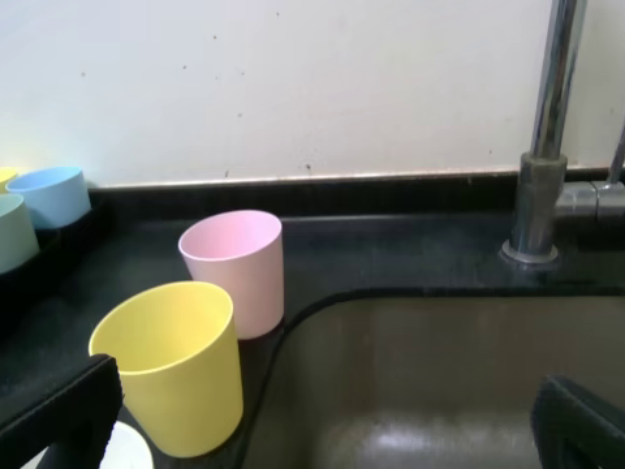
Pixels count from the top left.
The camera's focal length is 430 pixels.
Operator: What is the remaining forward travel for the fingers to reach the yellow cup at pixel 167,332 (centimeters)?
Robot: 13.7
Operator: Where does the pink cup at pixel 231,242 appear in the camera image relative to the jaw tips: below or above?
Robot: above
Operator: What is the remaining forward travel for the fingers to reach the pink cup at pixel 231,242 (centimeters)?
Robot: 23.8
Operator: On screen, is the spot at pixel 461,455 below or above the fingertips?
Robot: below
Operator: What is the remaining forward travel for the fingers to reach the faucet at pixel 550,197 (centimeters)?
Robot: 27.6
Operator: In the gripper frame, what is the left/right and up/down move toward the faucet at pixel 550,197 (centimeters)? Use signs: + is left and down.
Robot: (-18.9, 6.7)
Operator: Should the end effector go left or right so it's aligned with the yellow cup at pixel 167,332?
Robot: left
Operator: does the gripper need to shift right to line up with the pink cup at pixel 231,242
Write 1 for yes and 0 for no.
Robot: 0
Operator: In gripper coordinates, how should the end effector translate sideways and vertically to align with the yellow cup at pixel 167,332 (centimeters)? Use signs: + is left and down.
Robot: (10.3, 10.4)
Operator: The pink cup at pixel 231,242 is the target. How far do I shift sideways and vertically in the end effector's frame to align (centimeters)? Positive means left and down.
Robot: (8.3, 9.4)
